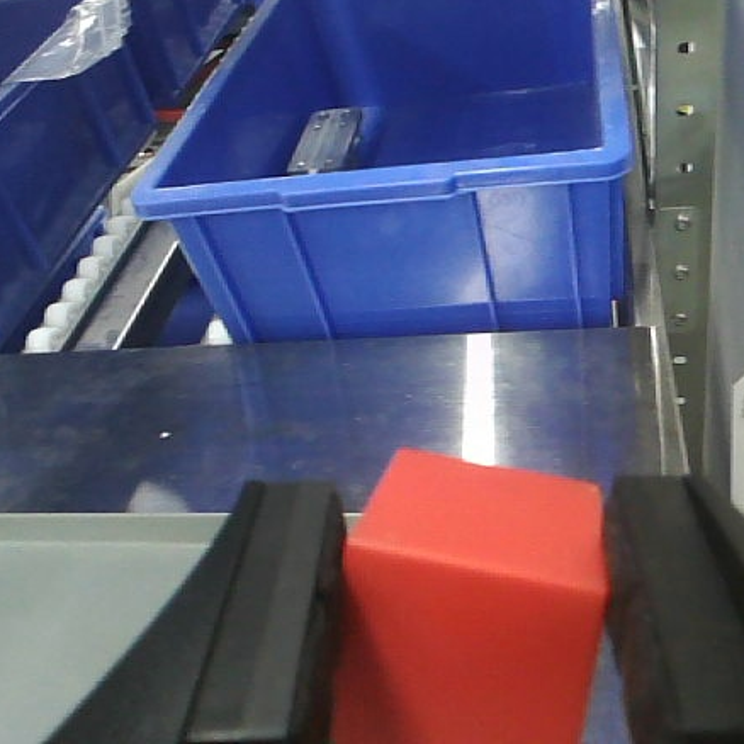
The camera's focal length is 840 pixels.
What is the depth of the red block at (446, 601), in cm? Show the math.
Physical size ≈ 3.1 cm
Opposite edges: (347, 595), (605, 612)
Size in the image = √((605 − 347)² + (612 − 595)²) = 259 px
Depth = focal length × physical size ÷ size in the image = 840 × 3.1 ÷ 259 = 10.1 cm
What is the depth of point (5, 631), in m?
0.446
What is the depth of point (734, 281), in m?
0.931
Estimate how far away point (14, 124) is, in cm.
77.3
